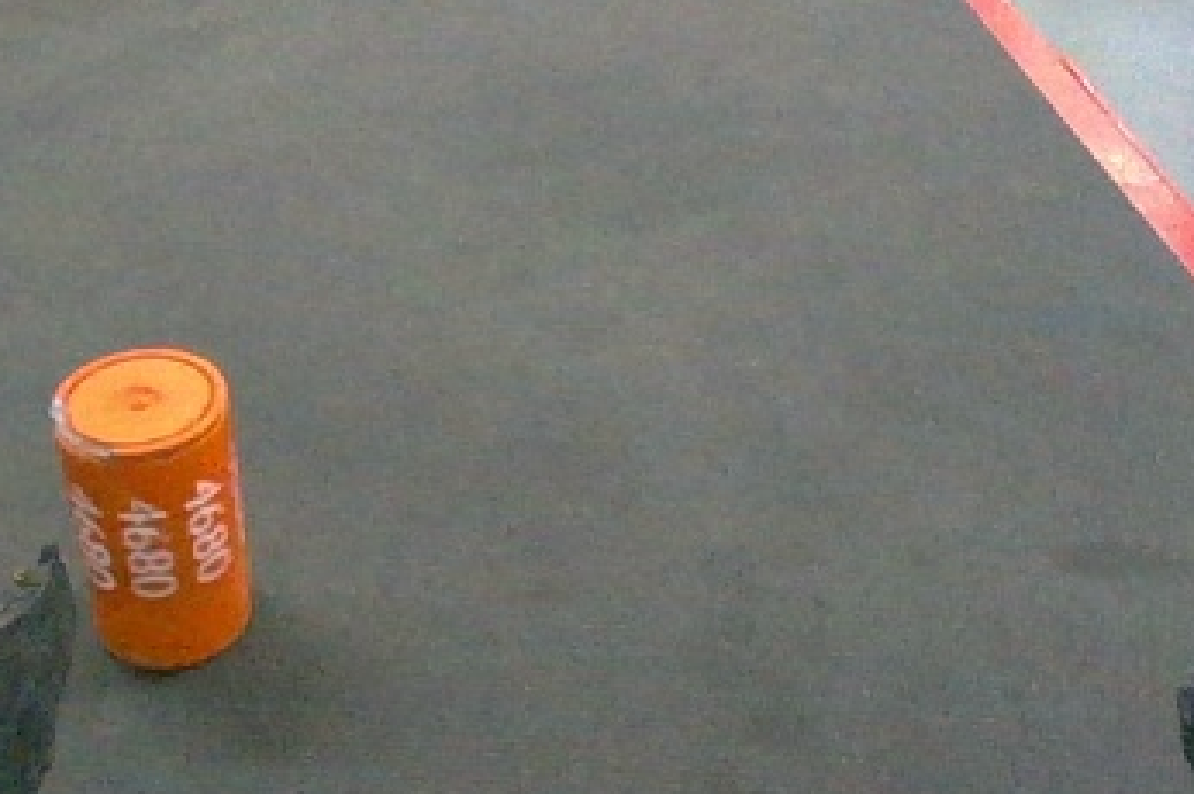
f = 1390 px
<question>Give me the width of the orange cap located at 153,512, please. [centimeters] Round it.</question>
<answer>About 4 centimeters.</answer>
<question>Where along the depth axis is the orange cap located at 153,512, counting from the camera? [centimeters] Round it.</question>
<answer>About 36 centimeters.</answer>
